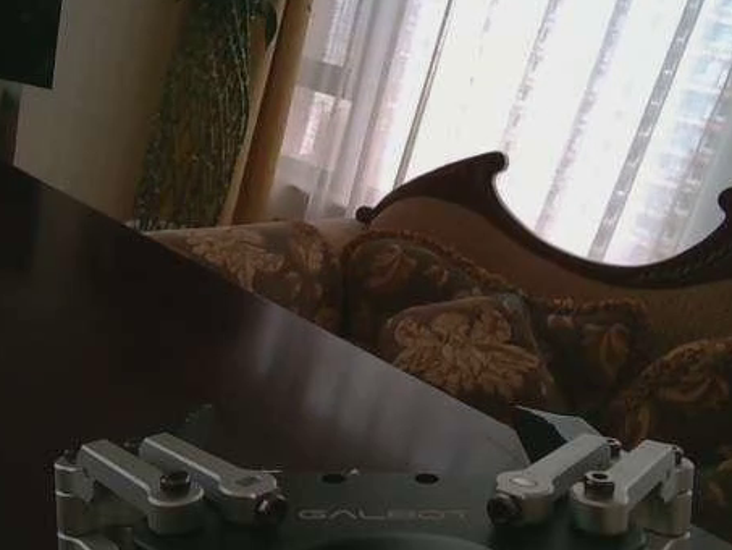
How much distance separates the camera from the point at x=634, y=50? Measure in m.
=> 1.927 meters
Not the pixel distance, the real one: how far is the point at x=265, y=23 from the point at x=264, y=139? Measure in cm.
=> 65.0 centimeters
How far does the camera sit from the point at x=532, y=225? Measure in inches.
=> 84.0 inches
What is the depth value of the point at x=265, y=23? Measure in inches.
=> 77.9 inches
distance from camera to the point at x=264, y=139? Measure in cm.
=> 257.4 centimeters
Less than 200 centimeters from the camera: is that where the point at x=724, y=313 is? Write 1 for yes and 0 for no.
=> 1
